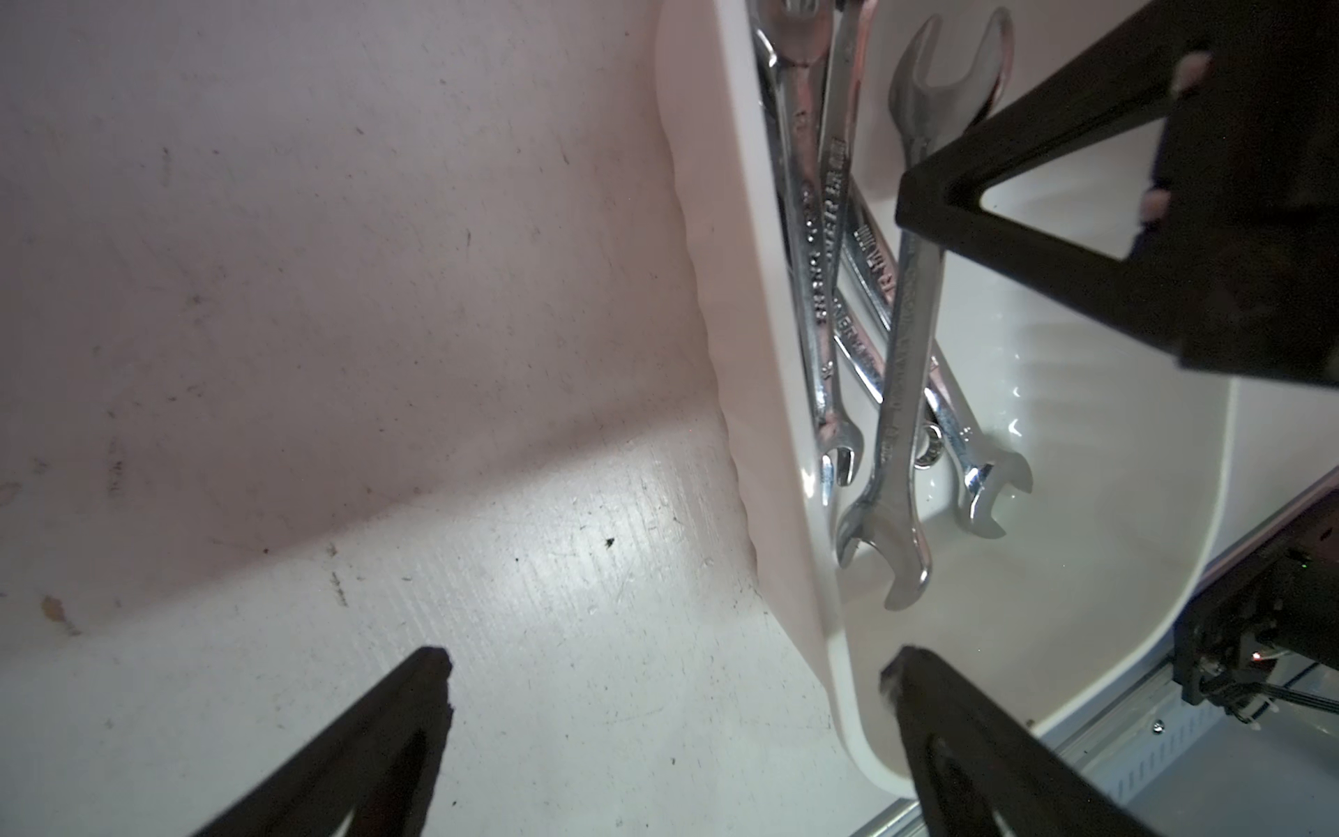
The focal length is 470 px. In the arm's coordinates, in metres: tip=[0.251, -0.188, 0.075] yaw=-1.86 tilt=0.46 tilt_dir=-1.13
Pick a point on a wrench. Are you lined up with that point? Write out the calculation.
Wrench: at (932, 111)
Going straight down, the gripper lands at: (602, 543)
Offset right in the image ≈ 0.108 m
Offset up in the image ≈ 0.129 m
Image right, in the arm's axes = (cos(yaw), sin(yaw)) = (cos(-1.86), sin(-1.86)) = (-0.285, -0.958)
Image up, in the arm's axes = (-sin(yaw), cos(yaw)) = (0.958, -0.285)
Move = offset right × image right + offset up × image up = 0.108 × (-0.285, -0.958) + 0.129 × (0.958, -0.285) = (0.093, -0.140) m
Goal = tip + move = (0.251, -0.188) + (0.093, -0.140) = (0.344, -0.328) m
Distance to move = √(0.093² + (-0.140)²) = 0.168 m
Lined up (within 0.02 m)? 0.168 ≥ 0.02, so no
